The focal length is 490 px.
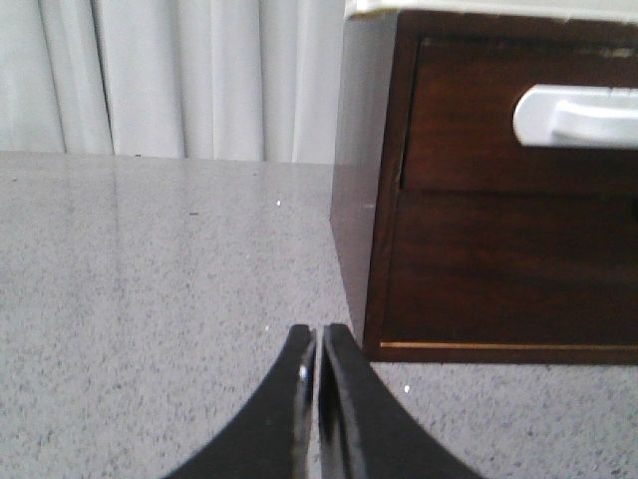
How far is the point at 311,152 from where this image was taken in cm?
81.1

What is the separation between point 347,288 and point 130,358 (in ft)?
0.553

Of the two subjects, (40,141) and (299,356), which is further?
(40,141)

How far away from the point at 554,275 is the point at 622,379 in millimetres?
82

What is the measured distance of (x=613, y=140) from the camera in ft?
0.827

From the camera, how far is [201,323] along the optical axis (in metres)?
0.359

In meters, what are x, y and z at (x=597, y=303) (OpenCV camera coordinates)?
(0.175, 0.053, 0.312)

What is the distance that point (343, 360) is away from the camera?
0.091 m

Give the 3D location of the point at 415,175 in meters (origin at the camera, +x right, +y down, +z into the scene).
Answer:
(0.054, -0.025, 0.279)

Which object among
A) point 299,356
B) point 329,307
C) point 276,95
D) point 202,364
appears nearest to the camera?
point 299,356

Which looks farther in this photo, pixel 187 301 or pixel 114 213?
pixel 114 213

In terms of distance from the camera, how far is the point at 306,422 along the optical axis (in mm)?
81

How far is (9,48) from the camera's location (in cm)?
73.6

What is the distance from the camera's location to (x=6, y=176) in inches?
26.66

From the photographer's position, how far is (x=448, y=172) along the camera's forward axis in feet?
0.913

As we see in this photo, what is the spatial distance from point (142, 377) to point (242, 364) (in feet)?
0.200

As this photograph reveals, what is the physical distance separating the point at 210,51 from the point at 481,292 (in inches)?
23.22

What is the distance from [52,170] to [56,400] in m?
0.519

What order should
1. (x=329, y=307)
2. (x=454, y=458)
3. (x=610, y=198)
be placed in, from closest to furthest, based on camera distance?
(x=454, y=458) < (x=610, y=198) < (x=329, y=307)

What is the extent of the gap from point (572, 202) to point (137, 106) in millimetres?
667

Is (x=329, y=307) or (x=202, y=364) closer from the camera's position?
(x=202, y=364)

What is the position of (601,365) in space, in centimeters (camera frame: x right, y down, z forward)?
(18.5, 9.6, 32.5)

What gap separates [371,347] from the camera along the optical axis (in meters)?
0.318
